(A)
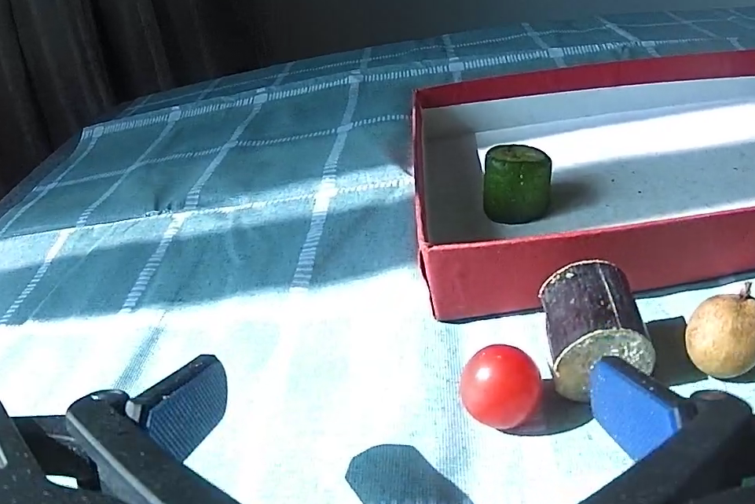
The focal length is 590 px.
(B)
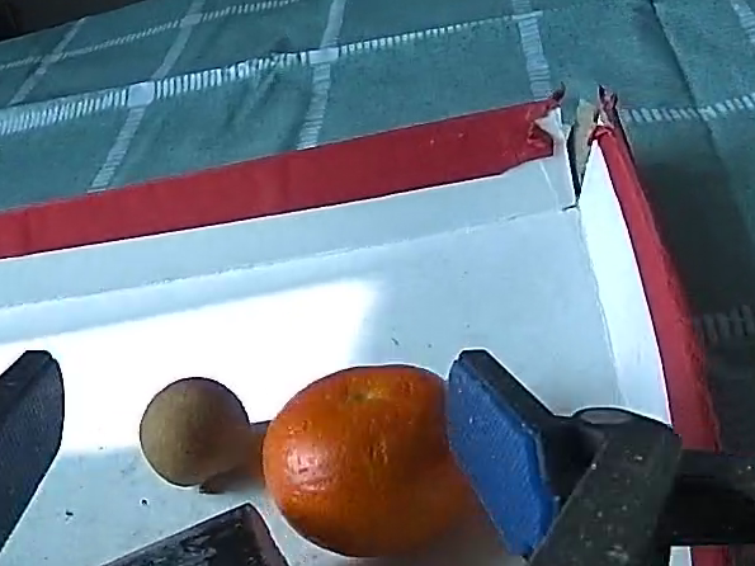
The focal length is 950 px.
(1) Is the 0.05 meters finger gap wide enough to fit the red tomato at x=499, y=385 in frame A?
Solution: Yes
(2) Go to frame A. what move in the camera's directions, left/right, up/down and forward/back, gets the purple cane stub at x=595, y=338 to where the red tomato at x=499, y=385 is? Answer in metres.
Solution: Left by 0.028 meters, down by 0.014 meters and forward by 0.002 meters
